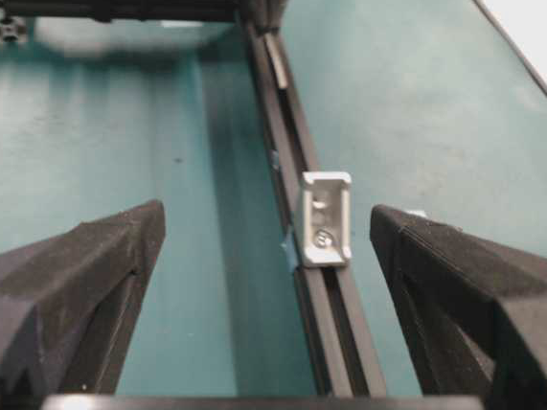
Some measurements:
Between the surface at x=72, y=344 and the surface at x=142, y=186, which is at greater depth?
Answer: The surface at x=142, y=186
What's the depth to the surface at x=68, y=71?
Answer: 14.8 inches
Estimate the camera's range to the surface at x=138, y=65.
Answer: 15.4 inches
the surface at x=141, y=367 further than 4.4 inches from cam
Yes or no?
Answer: Yes
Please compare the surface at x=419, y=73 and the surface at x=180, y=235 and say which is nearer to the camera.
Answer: The surface at x=180, y=235
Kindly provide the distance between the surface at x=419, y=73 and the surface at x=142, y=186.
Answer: 8.6 inches
